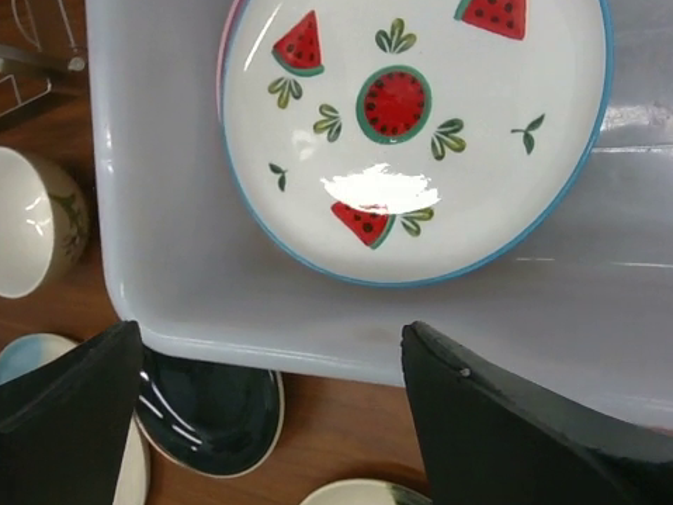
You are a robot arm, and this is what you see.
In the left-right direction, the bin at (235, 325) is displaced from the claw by 18 millimetres left.
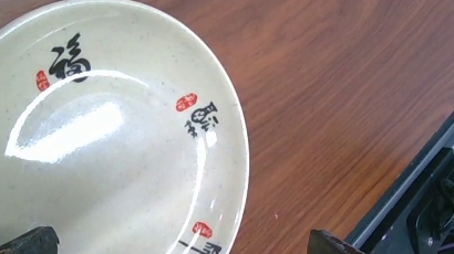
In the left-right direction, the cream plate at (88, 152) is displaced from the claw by 42 millimetres left.
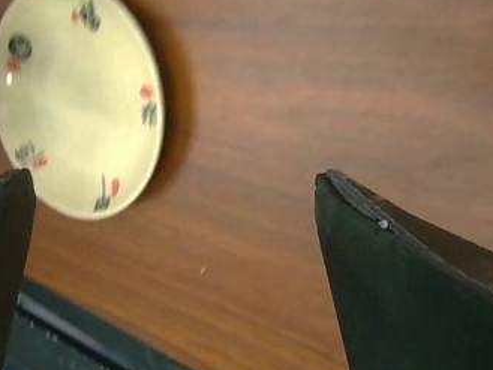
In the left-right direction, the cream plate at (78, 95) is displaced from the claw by 63 millimetres left.
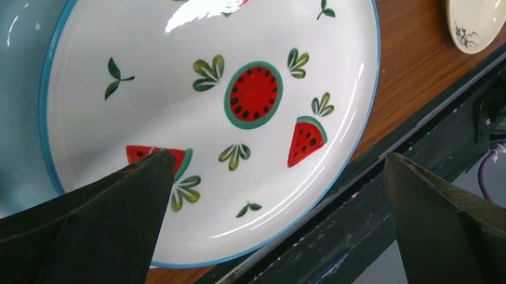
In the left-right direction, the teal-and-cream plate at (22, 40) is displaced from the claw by 100 millimetres left.
